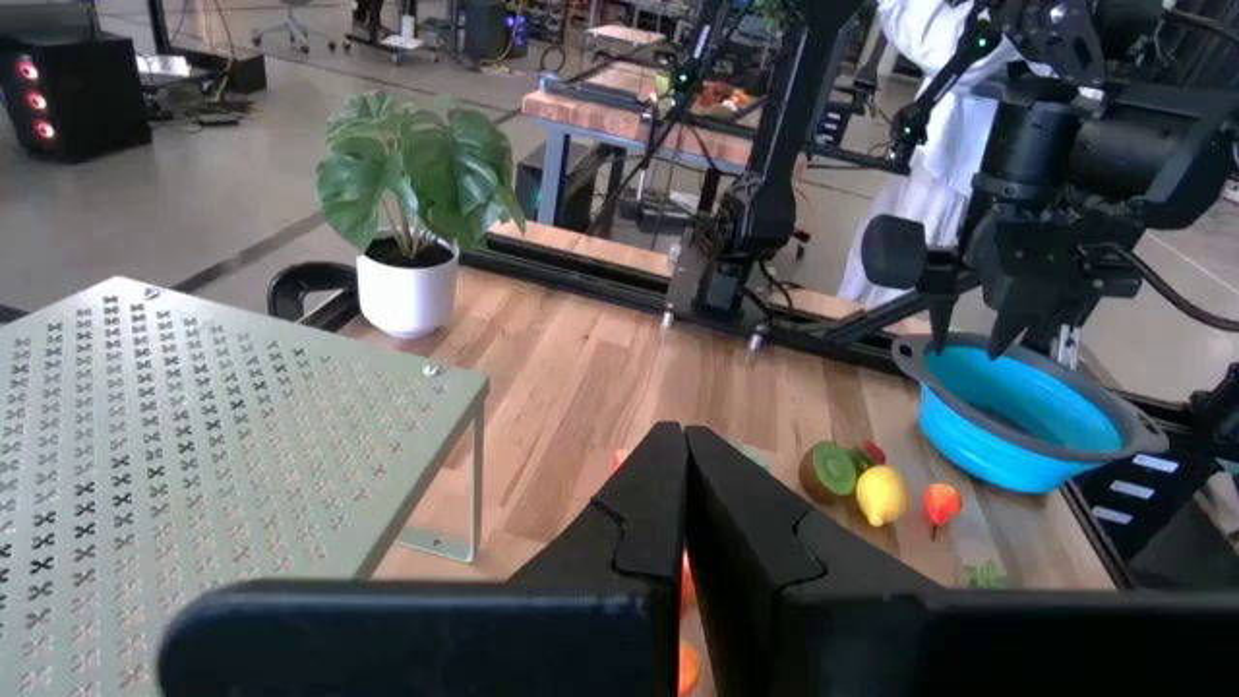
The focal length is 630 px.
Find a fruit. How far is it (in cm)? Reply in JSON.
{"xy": [879, 484], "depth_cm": 51.6}
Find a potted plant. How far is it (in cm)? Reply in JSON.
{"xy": [415, 171], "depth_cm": 49.7}
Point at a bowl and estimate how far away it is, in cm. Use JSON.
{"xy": [1048, 407], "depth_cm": 66.5}
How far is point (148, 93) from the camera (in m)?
3.78
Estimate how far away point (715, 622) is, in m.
0.08
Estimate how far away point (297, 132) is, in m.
4.08
